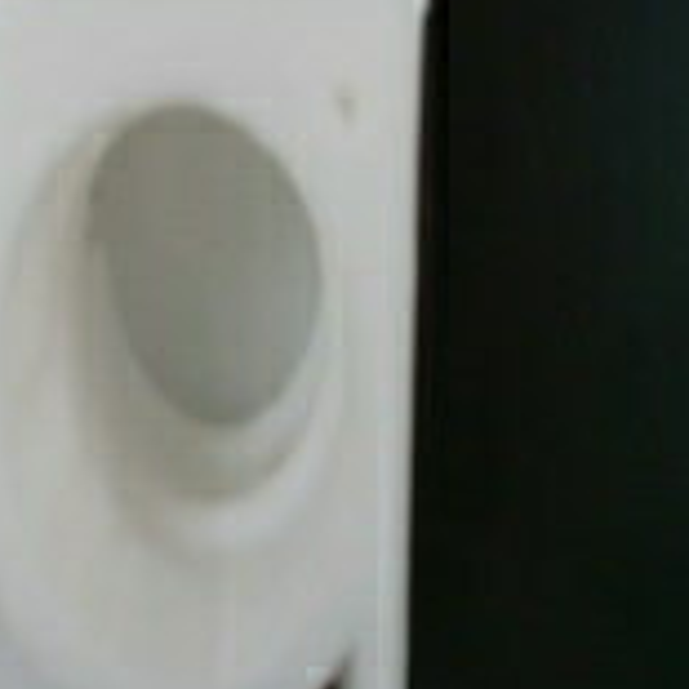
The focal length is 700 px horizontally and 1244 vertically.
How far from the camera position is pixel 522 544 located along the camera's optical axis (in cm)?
11.2

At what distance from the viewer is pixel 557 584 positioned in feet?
0.379

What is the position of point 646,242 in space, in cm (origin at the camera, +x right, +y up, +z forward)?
(4.5, 0.8, 10.6)

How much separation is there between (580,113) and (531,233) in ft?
0.037

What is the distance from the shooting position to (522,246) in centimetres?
10.2

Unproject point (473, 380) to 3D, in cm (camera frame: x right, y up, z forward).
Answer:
(1.9, -0.3, 10.4)

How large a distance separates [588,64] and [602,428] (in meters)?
0.032

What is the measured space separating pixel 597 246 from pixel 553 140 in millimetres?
12

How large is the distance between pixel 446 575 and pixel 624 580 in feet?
0.103

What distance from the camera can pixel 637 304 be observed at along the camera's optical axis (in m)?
0.108

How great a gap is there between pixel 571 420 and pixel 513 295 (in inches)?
0.64

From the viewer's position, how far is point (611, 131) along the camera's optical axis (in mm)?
101

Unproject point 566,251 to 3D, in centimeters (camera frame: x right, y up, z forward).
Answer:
(3.2, 0.8, 10.4)

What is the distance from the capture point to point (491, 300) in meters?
0.102

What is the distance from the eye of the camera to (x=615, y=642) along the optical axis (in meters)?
0.121

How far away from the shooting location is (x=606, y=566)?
117 millimetres

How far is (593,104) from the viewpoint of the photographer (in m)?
0.100
